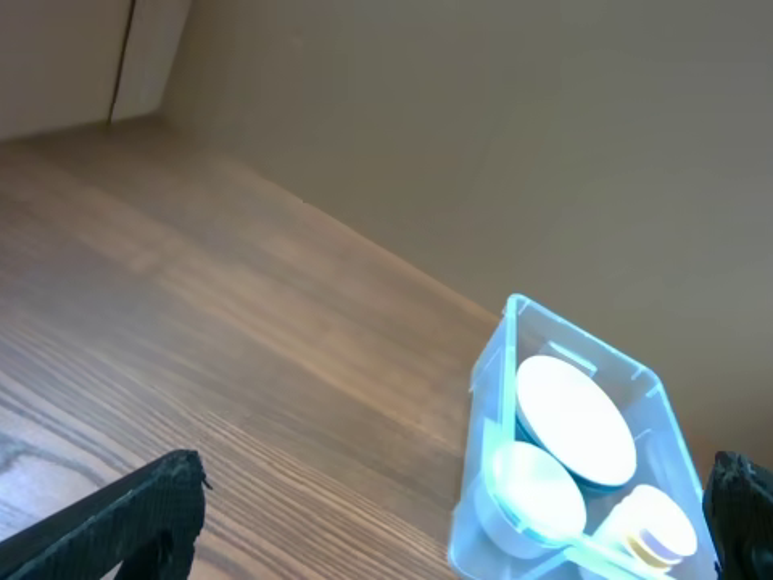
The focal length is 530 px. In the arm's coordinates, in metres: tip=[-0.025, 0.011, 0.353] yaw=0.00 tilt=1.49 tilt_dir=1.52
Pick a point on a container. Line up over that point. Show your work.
Container: pixel (562, 555)
Spot straight below the gripper: below the image
Gap right in the image ~ 0.273 m
Gap up in the image ~ 0.217 m
Image right, in the arm's axes = (cos(yaw), sin(yaw)) = (cos(0.00), sin(0.00)) = (1.000, 0.000)
Image up, in the arm's axes = (-sin(yaw), cos(yaw)) = (0.000, 1.000)
Move = gap right * image right + gap up * image up = 0.273 * (1.000, 0.000) + 0.217 * (0.000, 1.000) = (0.273, 0.217) m
Target = tip + move = (-0.025, 0.011) + (0.273, 0.217) = (0.248, 0.228) m
Length of the move = sqrt(0.273**2 + 0.217**2) = 0.349 m
Lined up before moving (within 0.02 m)? 0.349 >= 0.02, so no
